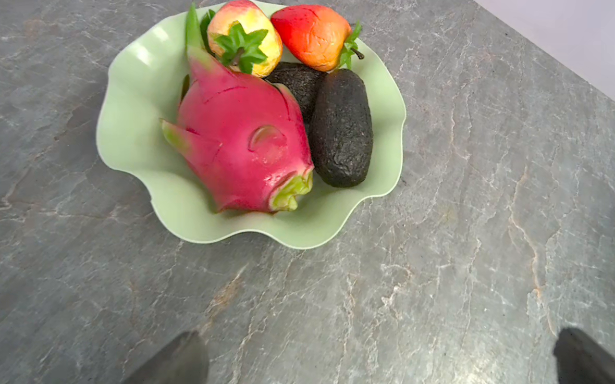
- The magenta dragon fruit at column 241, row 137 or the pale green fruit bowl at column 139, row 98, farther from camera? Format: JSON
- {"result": "pale green fruit bowl"}
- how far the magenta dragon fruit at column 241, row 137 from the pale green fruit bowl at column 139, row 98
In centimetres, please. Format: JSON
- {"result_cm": 9.6}
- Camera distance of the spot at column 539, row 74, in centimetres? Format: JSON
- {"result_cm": 44.2}
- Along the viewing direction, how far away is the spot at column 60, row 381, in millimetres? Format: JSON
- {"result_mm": 253}
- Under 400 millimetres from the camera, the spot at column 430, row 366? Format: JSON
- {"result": true}
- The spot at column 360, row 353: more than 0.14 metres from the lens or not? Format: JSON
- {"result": true}
